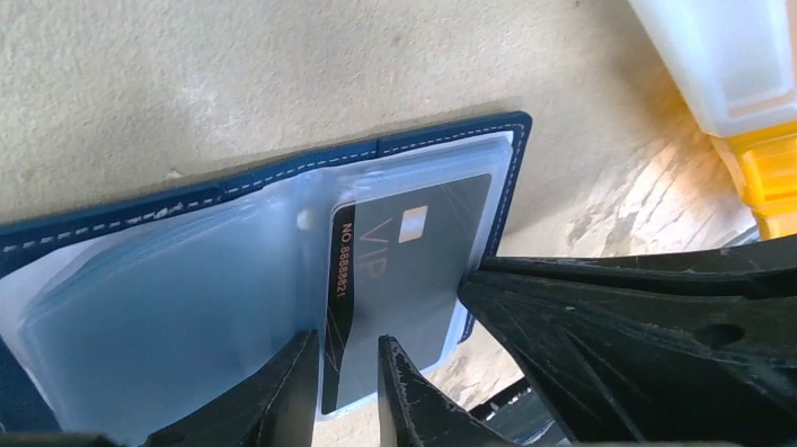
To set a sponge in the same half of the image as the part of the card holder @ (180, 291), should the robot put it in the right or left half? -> left
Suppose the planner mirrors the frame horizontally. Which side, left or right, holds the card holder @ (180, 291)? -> right
